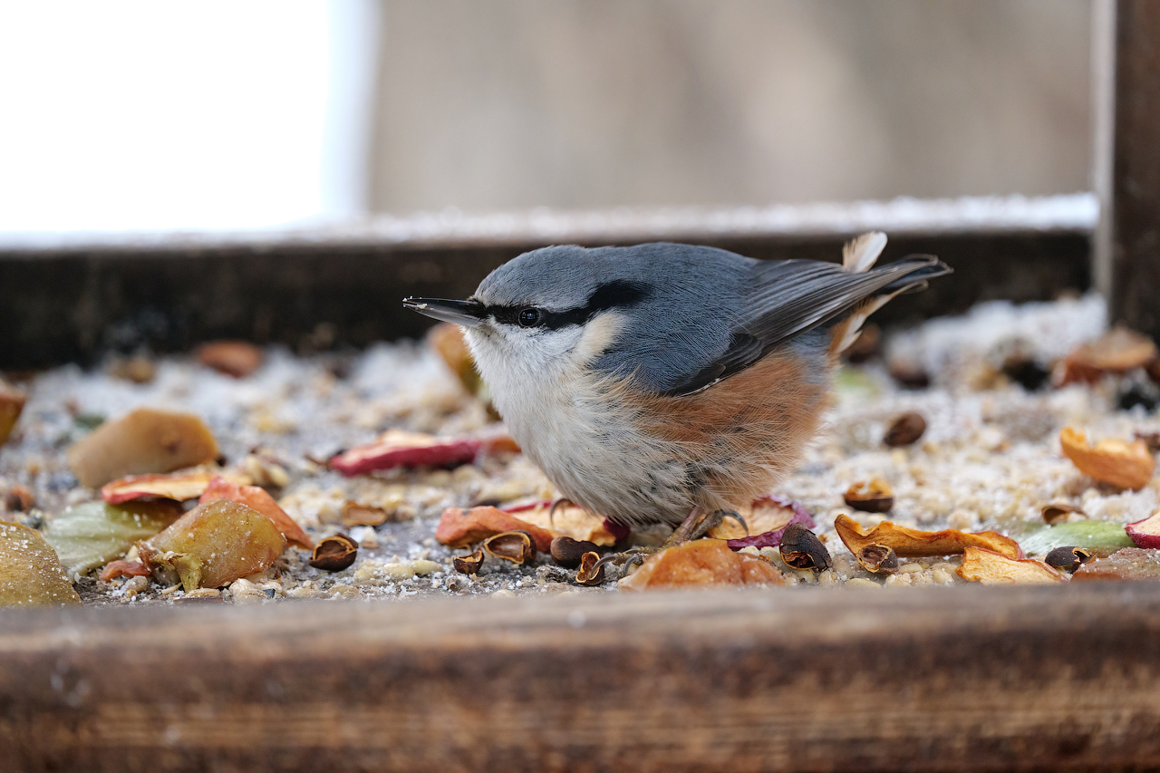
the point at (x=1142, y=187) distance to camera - 535 mm
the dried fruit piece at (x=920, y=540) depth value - 402 mm
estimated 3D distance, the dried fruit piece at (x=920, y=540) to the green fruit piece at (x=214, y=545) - 173 mm
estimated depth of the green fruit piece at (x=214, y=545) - 396 mm
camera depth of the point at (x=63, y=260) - 596 mm
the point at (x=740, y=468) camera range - 428 mm
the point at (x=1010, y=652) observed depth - 304 mm
